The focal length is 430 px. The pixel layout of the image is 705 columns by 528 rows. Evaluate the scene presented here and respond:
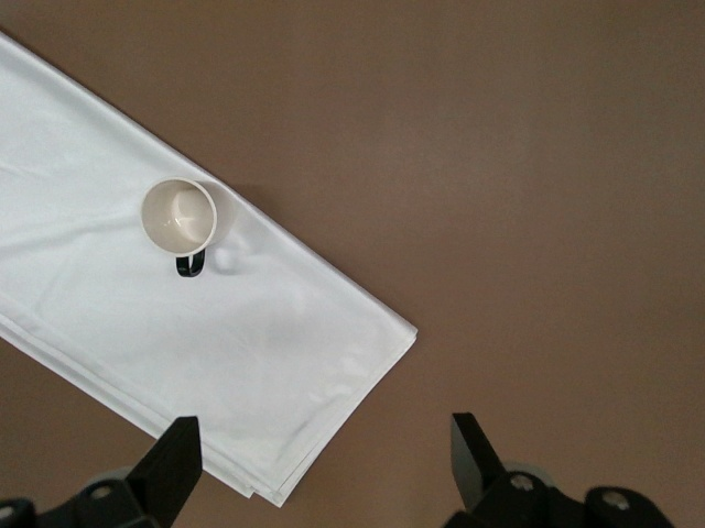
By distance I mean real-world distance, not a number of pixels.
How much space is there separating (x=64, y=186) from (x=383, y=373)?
1.584ft

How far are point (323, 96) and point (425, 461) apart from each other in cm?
50.1

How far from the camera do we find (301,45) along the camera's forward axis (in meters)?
0.510

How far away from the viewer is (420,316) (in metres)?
0.556

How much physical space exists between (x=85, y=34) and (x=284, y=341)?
453 millimetres

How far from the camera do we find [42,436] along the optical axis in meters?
0.581

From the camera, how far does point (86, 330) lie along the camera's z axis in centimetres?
57.8

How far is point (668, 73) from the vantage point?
0.500 meters

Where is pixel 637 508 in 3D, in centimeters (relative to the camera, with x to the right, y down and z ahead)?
(6.1, 5.3, 9.2)

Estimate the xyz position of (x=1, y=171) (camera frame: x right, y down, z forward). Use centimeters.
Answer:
(-45.3, -12.2, 54.2)

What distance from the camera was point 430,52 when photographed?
1.659ft

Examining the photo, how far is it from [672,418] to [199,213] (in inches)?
26.67

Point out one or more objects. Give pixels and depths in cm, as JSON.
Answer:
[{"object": "white mug", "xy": [179, 215], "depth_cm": 53.3}]

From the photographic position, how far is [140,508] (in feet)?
0.323

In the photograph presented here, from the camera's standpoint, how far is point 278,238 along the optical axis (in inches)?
21.22
